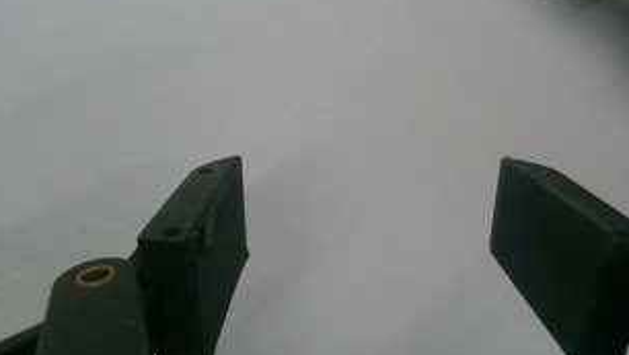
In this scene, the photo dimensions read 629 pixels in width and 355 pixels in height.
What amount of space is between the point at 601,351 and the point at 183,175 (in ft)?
0.450

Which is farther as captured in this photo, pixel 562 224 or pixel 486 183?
pixel 486 183

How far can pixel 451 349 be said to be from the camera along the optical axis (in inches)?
6.48

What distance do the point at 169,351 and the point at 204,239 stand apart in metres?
0.020

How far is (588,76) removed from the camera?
0.287 m

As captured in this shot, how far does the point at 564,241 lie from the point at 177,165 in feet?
0.429

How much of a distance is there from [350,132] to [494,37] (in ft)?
0.450

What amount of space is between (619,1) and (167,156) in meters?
0.382

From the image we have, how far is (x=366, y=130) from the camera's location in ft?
0.668

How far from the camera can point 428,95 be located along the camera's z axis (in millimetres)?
229

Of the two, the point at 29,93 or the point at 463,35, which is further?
the point at 463,35

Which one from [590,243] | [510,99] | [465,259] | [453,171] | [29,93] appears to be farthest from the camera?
[510,99]

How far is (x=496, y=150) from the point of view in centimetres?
22.5

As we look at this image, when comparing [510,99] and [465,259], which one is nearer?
[465,259]

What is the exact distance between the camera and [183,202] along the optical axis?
84 mm

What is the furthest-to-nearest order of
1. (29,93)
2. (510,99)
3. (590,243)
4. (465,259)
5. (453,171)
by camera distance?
(510,99), (453,171), (465,259), (29,93), (590,243)

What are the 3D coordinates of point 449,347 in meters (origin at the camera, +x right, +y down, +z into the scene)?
(0.051, 0.064, 0.165)

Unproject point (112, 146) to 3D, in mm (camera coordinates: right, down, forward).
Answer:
(-73, -11, 163)

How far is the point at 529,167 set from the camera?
0.094 m

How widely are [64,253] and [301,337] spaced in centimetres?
8.0

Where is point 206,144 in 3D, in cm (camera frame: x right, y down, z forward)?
(-4.2, -1.3, 17.5)

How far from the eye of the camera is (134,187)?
0.158m

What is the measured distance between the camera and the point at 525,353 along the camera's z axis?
17.4 centimetres
